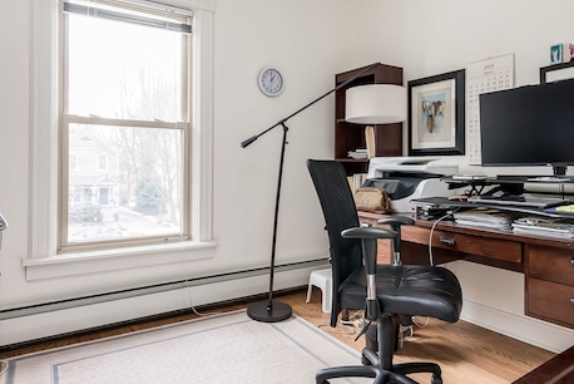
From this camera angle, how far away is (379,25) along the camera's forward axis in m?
3.29

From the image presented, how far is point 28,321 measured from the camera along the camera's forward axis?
2.33 metres

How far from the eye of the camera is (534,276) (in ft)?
5.33

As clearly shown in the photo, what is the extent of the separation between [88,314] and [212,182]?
1123 mm

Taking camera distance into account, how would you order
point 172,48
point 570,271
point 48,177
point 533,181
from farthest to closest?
point 172,48, point 48,177, point 533,181, point 570,271

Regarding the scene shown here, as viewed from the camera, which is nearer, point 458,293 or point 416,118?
point 458,293

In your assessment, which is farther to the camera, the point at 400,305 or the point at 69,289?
the point at 69,289

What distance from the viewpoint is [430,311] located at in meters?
1.52

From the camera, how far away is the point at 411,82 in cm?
297

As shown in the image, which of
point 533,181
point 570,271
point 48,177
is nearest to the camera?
point 570,271

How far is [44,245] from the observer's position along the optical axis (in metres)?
2.36

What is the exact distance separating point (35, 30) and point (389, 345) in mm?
2466

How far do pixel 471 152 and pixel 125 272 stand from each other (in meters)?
2.34

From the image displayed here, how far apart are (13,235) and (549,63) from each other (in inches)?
123

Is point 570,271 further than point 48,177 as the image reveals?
No

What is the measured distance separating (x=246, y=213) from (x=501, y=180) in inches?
68.8

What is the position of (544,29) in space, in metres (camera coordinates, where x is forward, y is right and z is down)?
(2.25, 1.44, -0.91)

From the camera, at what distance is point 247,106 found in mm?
3022

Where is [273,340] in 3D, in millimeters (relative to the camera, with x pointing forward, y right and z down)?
(2411, -77, 861)

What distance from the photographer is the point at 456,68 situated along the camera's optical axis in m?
2.70

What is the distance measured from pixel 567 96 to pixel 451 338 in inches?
57.7

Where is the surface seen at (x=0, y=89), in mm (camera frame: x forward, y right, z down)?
(2202, -1560, -558)

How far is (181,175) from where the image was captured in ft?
9.40
